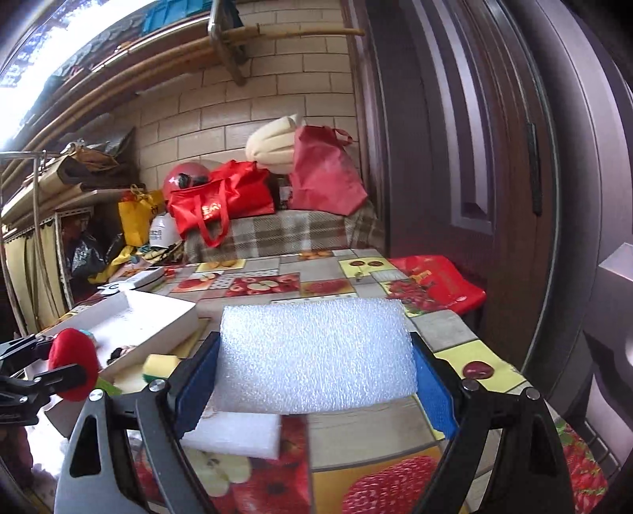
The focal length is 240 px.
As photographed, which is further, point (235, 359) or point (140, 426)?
point (235, 359)

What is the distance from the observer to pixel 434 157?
2.437 feet

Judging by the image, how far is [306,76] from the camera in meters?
0.971

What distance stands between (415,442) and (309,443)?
88mm

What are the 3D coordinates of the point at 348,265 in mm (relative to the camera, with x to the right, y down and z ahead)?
(87, -6, 609)

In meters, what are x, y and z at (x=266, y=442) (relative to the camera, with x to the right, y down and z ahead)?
(-0.037, 0.134, 0.150)

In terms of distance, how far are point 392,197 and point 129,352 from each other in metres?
0.833

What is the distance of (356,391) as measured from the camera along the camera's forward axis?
0.091 m

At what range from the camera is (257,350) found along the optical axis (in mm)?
101

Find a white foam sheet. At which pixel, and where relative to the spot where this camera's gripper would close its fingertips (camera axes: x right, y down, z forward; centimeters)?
(315, 354), offset (0.0, 0.1, -2.9)

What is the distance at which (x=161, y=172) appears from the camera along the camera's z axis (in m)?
1.060

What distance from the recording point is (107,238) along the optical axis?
0.933 metres

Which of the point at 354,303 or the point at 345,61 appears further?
the point at 345,61

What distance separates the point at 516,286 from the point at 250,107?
51.15 inches

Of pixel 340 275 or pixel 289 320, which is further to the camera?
pixel 340 275

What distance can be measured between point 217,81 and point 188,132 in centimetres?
32.3

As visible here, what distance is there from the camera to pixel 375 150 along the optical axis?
839 mm

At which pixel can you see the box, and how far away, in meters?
(158,316), 0.381 meters

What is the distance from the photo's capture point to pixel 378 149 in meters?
0.820
